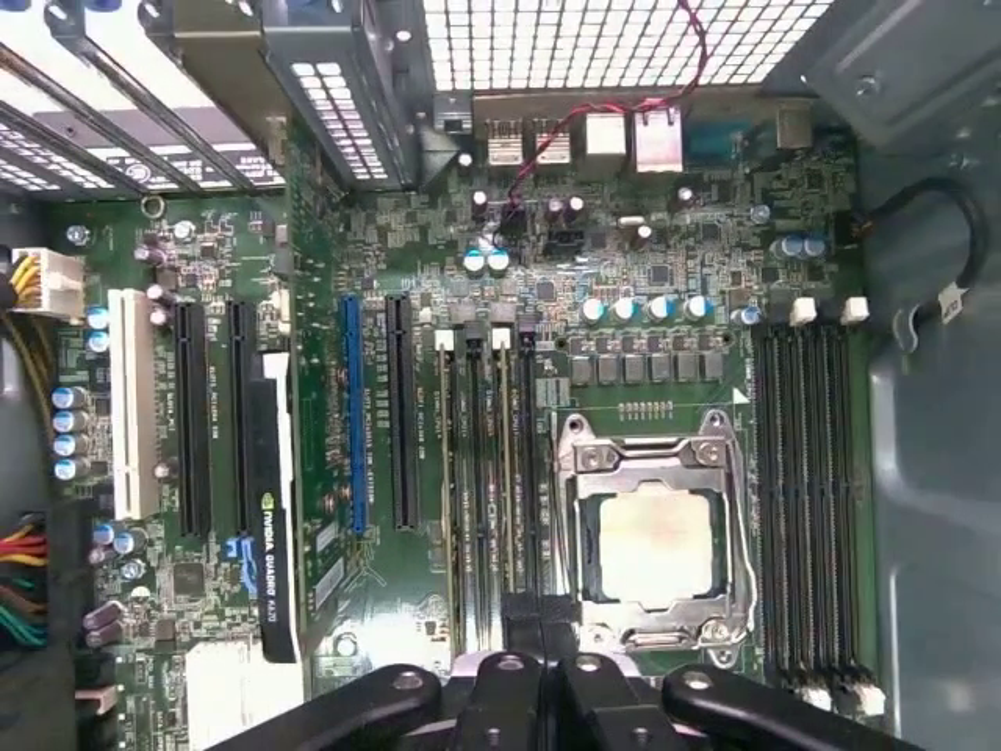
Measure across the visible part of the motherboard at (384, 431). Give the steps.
True size ~ 30.9 cm
Opposite edges: (87, 447), (868, 406)
Size in pixels = sqrt((868 - 87)**2 + (447 - 406)**2) = 782 px
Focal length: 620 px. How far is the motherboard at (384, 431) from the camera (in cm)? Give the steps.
Distance = focal length * true size / size in pixels = 620 * 30.9 / 782 = 24.5 cm
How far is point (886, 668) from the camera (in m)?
0.242
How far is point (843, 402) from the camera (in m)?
0.244
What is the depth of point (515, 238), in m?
0.246
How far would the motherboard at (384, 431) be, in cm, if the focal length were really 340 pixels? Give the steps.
Distance = focal length * true size / size in pixels = 340 * 30.9 / 782 = 13.4 cm
